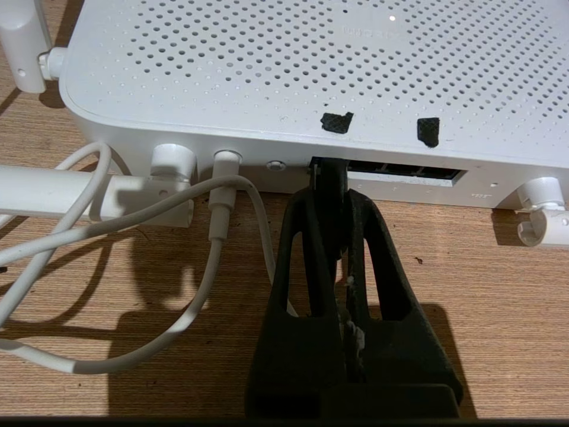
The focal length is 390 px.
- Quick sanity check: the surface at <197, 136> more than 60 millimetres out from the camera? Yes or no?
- yes
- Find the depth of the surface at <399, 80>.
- 130 millimetres
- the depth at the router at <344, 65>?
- 130 millimetres
